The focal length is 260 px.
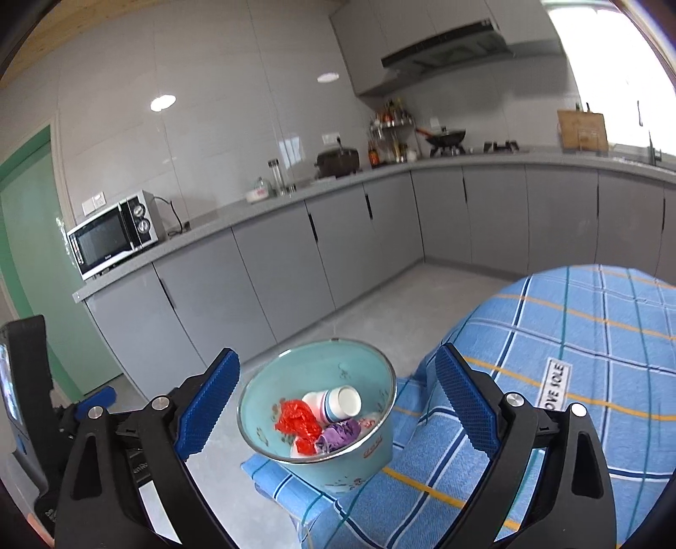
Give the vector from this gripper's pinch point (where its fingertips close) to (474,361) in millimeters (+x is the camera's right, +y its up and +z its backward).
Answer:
(165, -64, -137)

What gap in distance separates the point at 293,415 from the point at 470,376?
13.30 inches

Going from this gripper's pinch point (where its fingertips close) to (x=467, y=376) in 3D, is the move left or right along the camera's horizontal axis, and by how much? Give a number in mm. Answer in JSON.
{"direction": "right", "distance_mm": 51}

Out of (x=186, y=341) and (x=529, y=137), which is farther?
(x=529, y=137)

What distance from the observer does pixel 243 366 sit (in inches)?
49.69

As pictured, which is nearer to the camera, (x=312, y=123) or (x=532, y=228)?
(x=532, y=228)

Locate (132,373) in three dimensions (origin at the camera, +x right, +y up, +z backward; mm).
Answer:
(-964, -457, -904)

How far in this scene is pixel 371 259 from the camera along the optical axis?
160.1 cm

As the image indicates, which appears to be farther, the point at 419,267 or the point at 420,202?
the point at 419,267

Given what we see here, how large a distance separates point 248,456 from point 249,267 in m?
0.84

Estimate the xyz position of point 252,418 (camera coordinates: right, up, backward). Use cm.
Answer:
(-12.0, -20.7, -32.8)

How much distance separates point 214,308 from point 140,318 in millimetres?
363

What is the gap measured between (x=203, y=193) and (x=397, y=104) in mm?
1750

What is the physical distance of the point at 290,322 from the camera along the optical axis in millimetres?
1366

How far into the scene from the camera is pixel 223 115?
1.39 meters

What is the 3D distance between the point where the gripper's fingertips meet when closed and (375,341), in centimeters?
122.8

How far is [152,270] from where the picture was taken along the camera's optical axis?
91.1cm

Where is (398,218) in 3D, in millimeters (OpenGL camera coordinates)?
(423, 386, -1662)

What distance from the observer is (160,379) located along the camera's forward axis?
3.269 ft

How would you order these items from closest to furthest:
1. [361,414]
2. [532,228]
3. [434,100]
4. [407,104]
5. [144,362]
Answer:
[361,414] → [144,362] → [532,228] → [434,100] → [407,104]

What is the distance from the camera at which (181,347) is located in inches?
41.05

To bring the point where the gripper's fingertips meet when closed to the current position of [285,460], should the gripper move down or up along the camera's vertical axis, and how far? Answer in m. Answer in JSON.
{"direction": "down", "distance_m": 0.160}

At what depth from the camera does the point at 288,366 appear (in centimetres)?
41.2

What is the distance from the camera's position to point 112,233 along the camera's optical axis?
859 mm

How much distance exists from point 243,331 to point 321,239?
2.044 ft

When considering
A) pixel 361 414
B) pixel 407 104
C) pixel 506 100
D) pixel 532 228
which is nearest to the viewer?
pixel 361 414

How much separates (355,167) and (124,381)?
2.23 m
